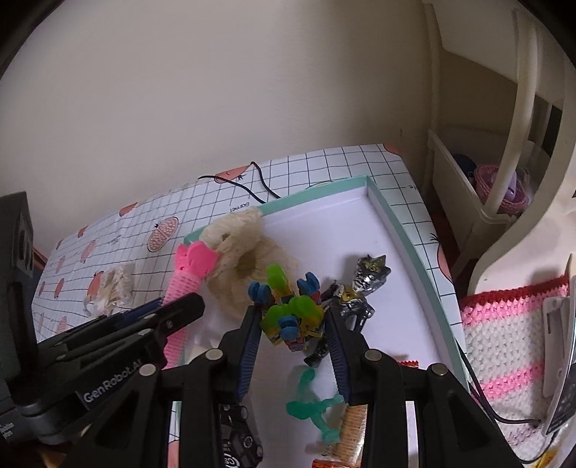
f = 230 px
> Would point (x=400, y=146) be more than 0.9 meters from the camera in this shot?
No
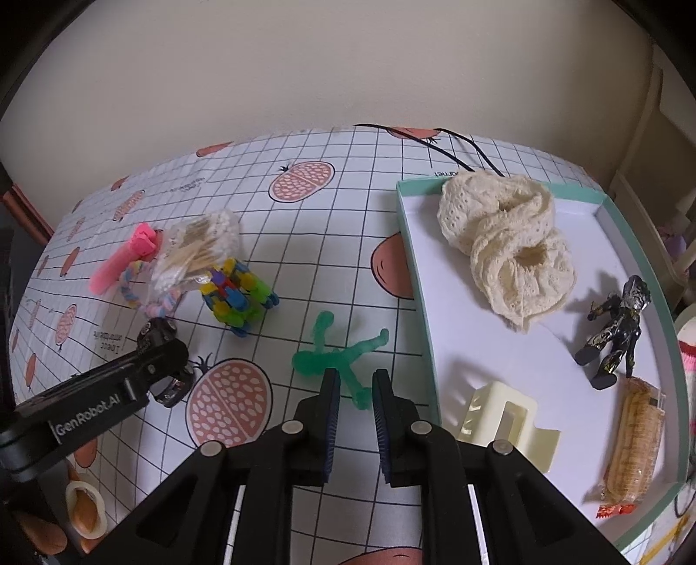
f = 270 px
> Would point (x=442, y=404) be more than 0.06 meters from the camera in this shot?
Yes
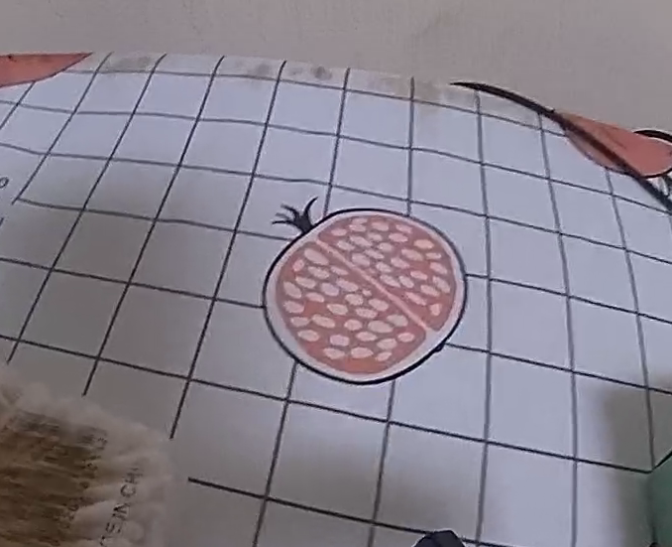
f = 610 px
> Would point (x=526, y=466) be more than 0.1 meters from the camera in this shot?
Yes
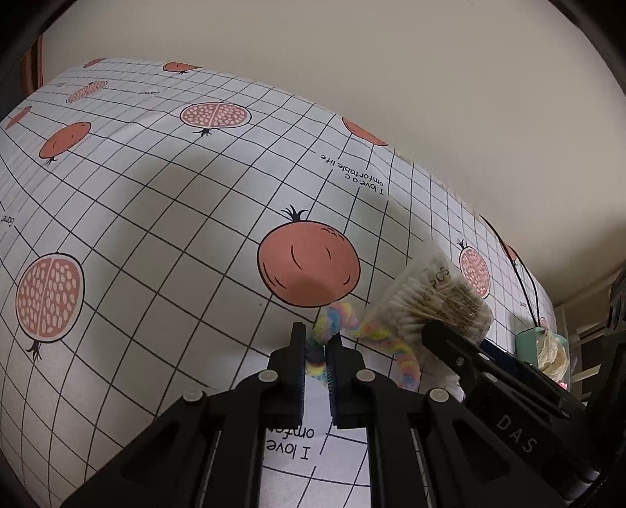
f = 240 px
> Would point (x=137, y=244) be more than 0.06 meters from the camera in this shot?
Yes
